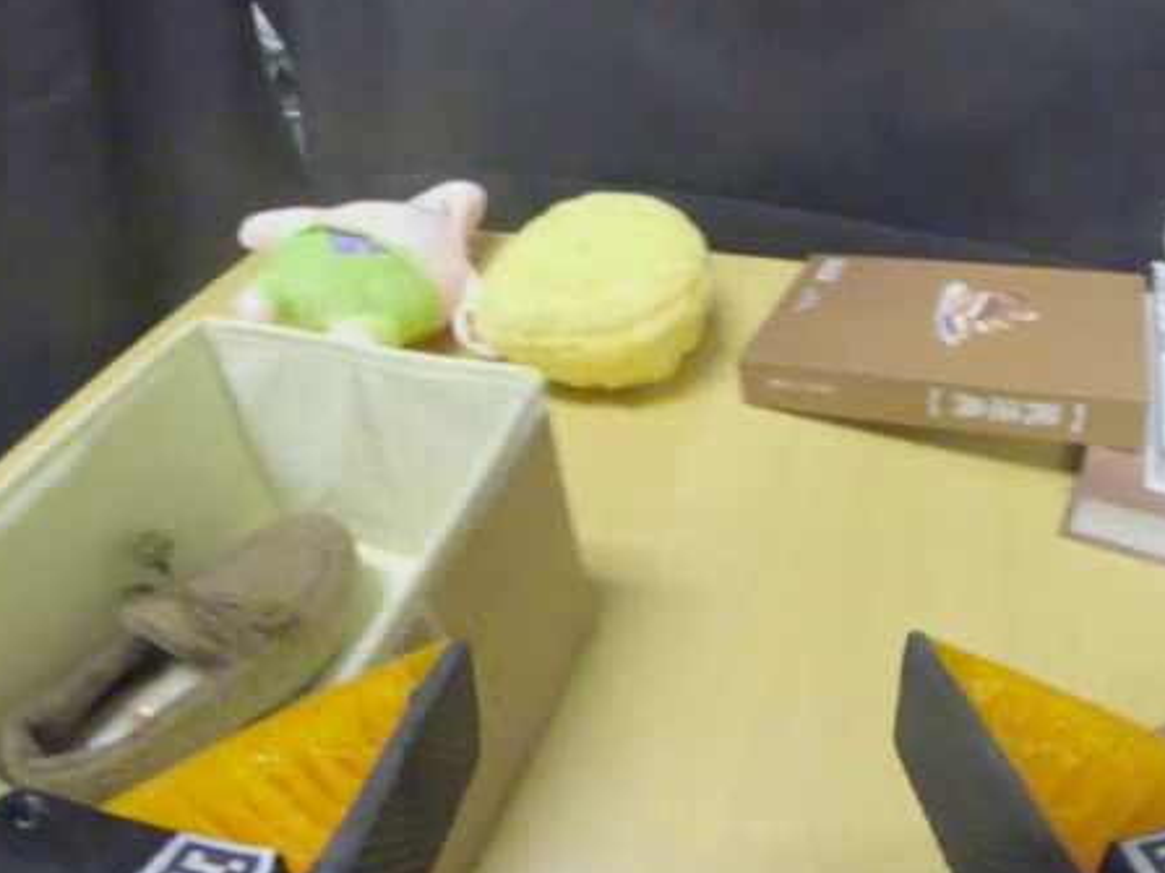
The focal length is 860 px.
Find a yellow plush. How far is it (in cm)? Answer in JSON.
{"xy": [587, 308], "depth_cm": 55.2}
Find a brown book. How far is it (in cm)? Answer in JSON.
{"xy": [970, 347], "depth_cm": 53.9}
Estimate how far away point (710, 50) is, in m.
0.834
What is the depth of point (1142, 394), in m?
0.459
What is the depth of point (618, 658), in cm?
41.2
